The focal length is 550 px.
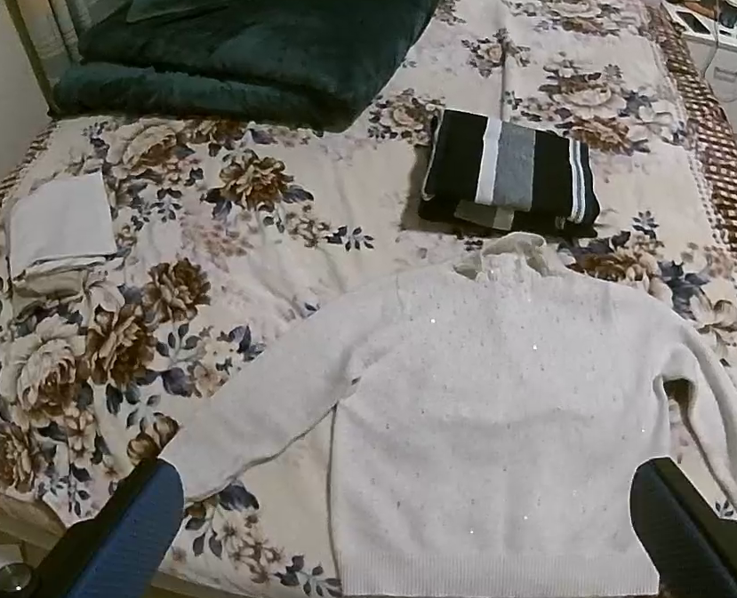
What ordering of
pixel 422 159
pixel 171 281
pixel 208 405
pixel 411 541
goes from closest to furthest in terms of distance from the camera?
pixel 411 541 < pixel 208 405 < pixel 171 281 < pixel 422 159

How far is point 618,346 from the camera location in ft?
2.448

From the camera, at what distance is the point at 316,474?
2.314 ft

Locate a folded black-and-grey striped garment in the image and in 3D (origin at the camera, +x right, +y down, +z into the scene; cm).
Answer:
[512, 179], at (23.4, -19.5, 85.3)

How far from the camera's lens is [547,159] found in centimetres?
88.8

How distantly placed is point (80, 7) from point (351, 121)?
101.9cm

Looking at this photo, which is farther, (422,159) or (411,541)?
(422,159)

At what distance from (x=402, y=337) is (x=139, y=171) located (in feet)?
2.188

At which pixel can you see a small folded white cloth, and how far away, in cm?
[60, 230], 91.5 cm

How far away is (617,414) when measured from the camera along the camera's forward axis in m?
0.686

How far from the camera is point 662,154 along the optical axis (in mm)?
997

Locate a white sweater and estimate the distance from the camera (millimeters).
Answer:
(490,419), 705 millimeters

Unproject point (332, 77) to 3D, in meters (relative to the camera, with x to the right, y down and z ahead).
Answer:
(-0.074, -0.434, 1.006)

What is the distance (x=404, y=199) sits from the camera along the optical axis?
0.962m

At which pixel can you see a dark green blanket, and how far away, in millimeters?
(259, 42), 1052 millimeters

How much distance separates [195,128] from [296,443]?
740 mm

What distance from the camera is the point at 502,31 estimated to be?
1.313 metres

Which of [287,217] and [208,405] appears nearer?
[208,405]

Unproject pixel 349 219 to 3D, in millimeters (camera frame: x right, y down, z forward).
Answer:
(-33, -138, 941)

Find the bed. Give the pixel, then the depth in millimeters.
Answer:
(108,339), 822 millimeters

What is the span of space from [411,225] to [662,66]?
908 mm

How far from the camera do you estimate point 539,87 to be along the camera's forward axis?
1148 millimetres
